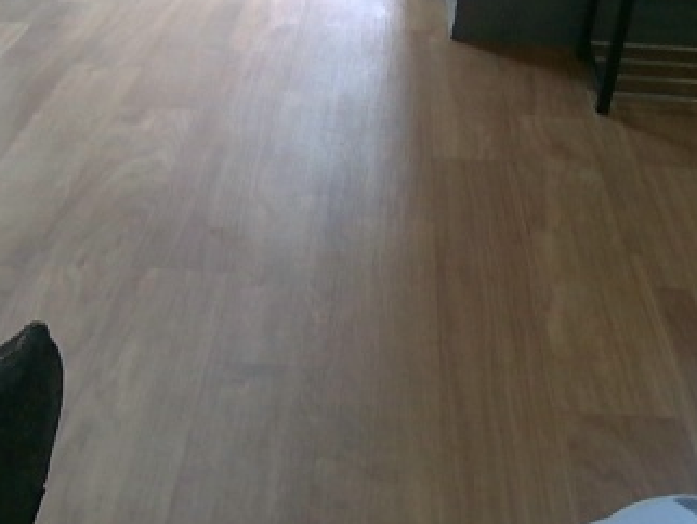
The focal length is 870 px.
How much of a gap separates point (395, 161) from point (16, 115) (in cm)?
50.5

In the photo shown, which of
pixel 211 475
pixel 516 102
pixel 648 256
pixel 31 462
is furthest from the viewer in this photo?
pixel 516 102

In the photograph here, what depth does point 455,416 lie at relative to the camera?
74.7 cm

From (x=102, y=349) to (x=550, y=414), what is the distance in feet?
1.305

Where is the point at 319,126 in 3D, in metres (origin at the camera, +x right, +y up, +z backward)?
(-0.038, 0.178, -1.126)

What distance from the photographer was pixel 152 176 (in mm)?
1015

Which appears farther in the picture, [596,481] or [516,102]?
[516,102]

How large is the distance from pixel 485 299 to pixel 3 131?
2.142 ft

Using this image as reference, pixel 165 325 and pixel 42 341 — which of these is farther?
pixel 165 325

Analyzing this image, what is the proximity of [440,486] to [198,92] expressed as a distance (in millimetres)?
696

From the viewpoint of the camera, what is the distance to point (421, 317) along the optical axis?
84.0 cm

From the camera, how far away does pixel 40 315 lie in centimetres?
81.9

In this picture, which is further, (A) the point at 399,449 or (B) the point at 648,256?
(B) the point at 648,256

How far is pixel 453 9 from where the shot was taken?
4.460 ft

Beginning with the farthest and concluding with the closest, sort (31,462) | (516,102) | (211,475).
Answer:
(516,102), (211,475), (31,462)

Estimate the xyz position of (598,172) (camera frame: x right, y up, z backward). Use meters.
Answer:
(0.305, 0.111, -1.057)

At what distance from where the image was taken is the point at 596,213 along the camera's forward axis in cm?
99.0

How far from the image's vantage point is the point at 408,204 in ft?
3.240

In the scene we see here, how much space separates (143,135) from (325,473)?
22.20 inches

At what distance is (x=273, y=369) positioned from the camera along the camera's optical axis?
0.781 meters

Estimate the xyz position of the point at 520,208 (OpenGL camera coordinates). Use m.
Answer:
(0.196, 0.062, -0.992)

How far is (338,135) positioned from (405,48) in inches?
11.46

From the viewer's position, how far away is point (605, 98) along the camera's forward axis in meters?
1.176
